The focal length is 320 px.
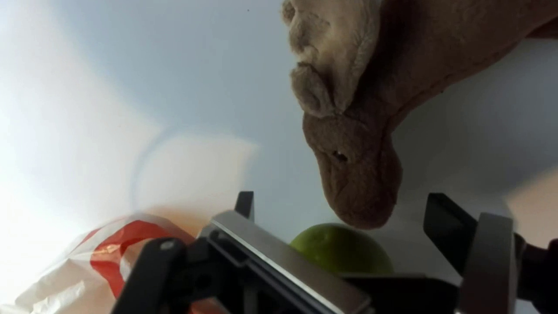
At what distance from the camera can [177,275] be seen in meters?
0.094

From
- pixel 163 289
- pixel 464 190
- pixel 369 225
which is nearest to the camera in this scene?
pixel 163 289

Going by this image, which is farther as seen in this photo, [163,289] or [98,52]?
[98,52]

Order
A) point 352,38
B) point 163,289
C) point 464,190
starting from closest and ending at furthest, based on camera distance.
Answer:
point 163,289 < point 352,38 < point 464,190

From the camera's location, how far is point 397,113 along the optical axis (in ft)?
0.461

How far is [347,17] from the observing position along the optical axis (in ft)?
0.397

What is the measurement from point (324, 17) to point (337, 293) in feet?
0.337

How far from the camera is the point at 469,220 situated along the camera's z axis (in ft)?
0.429

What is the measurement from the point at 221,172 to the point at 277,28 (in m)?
0.097

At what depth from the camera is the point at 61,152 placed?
24.2 cm

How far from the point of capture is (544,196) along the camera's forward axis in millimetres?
171

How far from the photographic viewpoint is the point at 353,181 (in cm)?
14.7

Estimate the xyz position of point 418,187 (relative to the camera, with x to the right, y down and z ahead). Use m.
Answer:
(0.080, 0.017, 0.186)

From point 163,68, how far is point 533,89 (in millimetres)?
211

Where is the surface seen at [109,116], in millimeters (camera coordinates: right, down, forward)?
(-120, -30, 225)

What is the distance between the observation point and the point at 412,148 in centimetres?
18.2

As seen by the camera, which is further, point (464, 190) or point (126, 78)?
point (126, 78)

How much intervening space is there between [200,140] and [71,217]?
132 mm

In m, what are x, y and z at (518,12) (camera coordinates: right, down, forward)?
(0.086, -0.053, 0.116)

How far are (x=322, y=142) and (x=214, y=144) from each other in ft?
0.287

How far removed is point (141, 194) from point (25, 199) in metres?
0.110

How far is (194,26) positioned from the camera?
0.199m

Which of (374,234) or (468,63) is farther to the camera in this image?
(374,234)
